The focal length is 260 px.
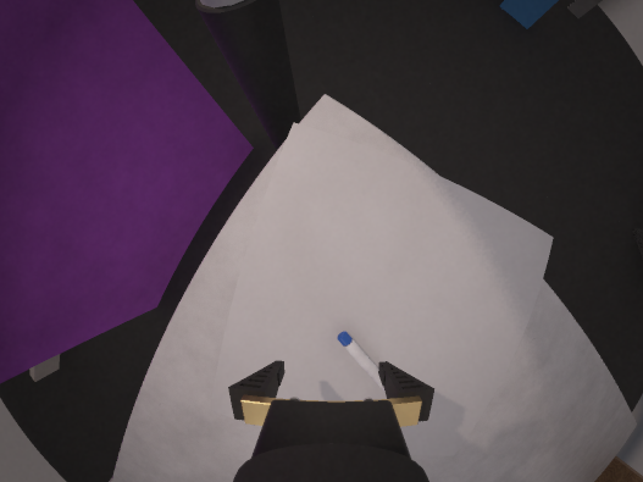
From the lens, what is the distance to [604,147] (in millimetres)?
901

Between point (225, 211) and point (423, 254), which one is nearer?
point (423, 254)

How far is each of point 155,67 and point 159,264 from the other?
0.664 metres

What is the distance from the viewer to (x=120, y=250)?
539 mm

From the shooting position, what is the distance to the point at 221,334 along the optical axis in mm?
202

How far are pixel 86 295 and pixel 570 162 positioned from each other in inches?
82.39

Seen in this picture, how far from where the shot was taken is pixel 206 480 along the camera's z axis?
21.0 cm

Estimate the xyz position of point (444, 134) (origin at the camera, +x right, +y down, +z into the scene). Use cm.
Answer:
(49.8, -43.7, 91.9)

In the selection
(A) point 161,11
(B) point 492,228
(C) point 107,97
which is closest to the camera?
(B) point 492,228

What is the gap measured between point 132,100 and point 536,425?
80.7 centimetres

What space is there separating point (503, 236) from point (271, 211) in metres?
0.204

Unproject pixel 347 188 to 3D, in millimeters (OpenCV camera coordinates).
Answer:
(19, -40, 196)

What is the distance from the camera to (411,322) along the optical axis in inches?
7.86

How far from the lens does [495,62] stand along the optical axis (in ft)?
2.953

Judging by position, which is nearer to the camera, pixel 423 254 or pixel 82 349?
pixel 423 254

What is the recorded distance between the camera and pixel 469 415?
0.203 meters

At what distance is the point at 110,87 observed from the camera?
0.859 feet
